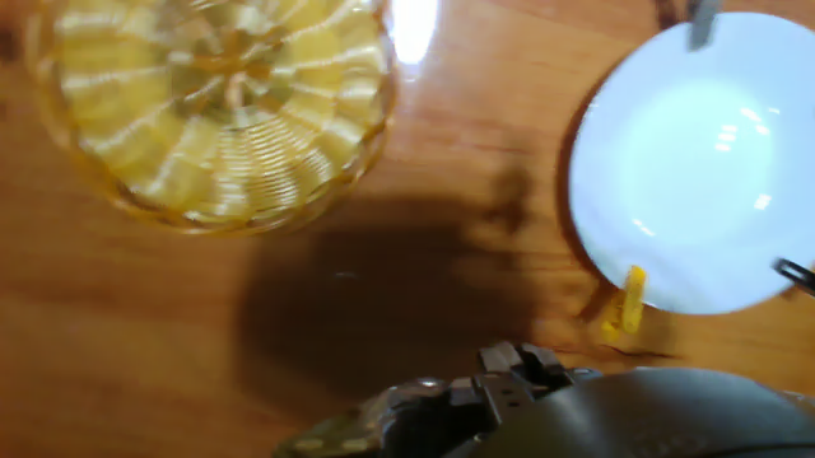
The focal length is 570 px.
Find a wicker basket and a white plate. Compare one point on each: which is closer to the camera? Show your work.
Wicker basket: at (217, 99), depth ≈ 35.9 cm
White plate: at (692, 208), depth ≈ 44.9 cm
Comparison: 35.9 < 44.9
Closer to the camera: wicker basket
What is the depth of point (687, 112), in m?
0.433
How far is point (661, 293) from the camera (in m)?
0.440
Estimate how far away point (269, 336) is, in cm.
40.6
